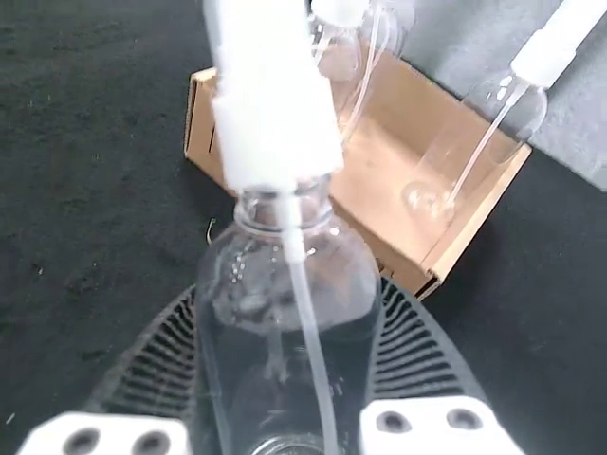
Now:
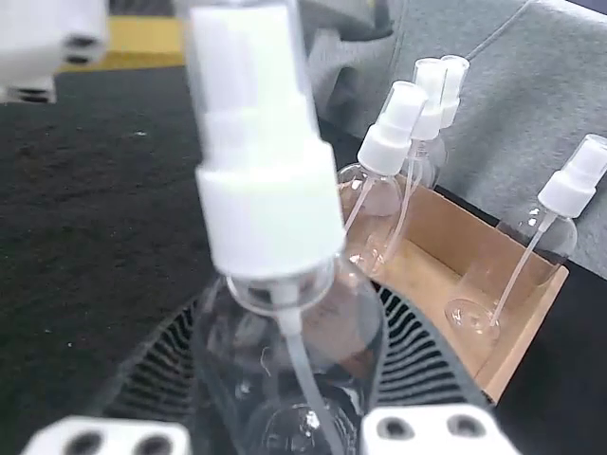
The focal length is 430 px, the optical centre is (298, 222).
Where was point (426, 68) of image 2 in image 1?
out of view
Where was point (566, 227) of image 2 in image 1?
[536, 99]
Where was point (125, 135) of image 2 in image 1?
out of view
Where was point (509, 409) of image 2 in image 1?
[454, 286]
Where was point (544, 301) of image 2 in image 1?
[502, 181]
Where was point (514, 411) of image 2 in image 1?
[458, 288]
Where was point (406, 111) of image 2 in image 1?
out of view
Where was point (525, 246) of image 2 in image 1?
[490, 123]
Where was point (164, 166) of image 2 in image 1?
[88, 23]
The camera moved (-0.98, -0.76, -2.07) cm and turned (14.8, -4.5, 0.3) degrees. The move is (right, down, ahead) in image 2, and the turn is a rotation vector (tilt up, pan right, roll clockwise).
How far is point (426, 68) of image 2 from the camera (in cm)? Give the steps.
In image 1: out of view, so can't triangulate
Estimated depth ~ 22.6 cm
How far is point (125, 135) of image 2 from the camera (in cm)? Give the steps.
In image 1: out of view, so can't triangulate
Estimated depth ~ 36.5 cm
